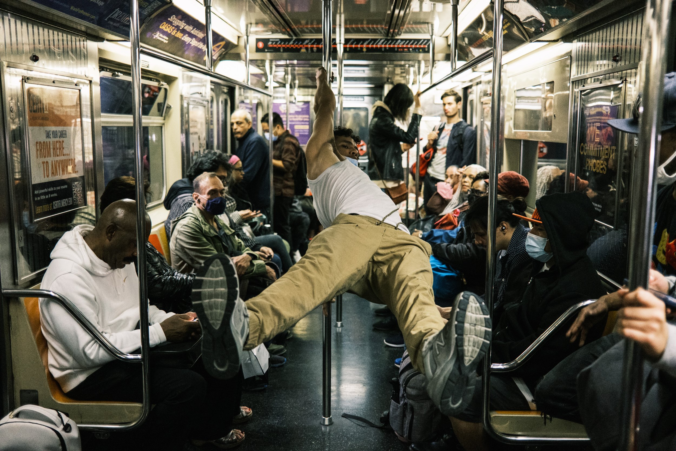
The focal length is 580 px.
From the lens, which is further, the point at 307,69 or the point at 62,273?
the point at 307,69

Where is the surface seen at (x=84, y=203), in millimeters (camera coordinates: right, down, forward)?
(-1621, -142, 3691)

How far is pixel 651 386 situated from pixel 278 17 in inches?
184

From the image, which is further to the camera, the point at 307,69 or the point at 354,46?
the point at 307,69

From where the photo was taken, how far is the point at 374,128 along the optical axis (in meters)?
6.36

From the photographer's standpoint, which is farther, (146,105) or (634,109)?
(146,105)

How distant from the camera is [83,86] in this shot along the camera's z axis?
363 cm

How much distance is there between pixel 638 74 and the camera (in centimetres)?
304

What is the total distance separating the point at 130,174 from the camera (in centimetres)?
498

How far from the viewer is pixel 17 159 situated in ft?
9.56

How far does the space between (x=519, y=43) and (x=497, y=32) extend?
298 cm

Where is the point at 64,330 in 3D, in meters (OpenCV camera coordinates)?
(-1.19, 0.46, 2.52)

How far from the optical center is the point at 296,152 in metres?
7.38

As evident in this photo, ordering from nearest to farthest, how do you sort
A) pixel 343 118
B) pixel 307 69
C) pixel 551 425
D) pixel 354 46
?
pixel 551 425, pixel 354 46, pixel 307 69, pixel 343 118

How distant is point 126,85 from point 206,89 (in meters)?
1.71

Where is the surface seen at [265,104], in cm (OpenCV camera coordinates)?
(-113, -189, 900)

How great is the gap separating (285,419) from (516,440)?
60.0 inches

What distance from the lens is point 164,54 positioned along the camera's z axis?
2.88 m

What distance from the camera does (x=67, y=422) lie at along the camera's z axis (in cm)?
237

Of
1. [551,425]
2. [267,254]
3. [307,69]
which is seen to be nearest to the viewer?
[551,425]

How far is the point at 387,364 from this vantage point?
4.36 metres

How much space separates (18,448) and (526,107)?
4.67 metres

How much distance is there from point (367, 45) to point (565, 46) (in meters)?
2.45
